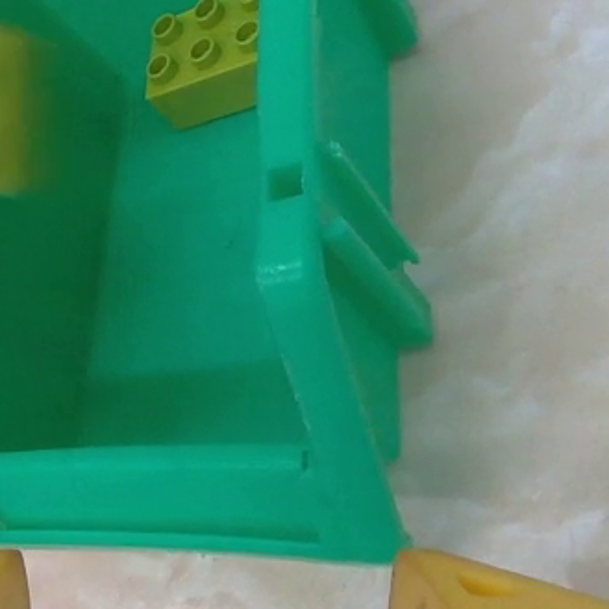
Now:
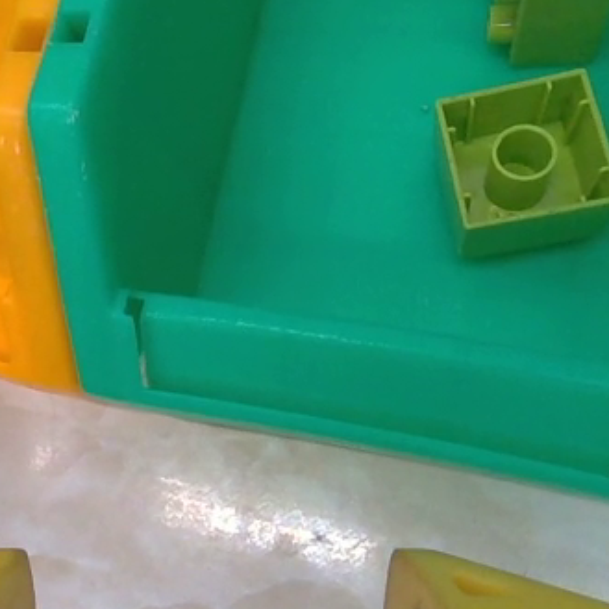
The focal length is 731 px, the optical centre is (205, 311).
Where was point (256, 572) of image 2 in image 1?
[162, 599]
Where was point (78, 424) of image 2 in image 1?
hidden
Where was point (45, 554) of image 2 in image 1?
out of view
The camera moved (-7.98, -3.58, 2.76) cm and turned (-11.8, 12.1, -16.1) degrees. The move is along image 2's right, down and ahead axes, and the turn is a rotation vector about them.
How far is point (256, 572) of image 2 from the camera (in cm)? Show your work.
Match in image 1: (162, 599)
Lens distortion: small
Corrected for the turn = (162, 599) rotated by (11.8, -12.1, 16.1) degrees = (-47, 402)
Parallax in x = -47 - 256 = -303 px
Pixels from centre = -47 - 205 = -252 px
Depth = (focal length × move right - pixels from centre × move ahead) / parallax = (731 × (-7.98) - (-252) × 2.76) / (-303) = (-5833.38 - (-695.52)) / (-303) = -5137.86 / (-303) = 17.0 cm
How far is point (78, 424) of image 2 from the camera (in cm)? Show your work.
Match in image 1: hidden, so can't triangulate
Depth by eye ≈ 19.2 cm
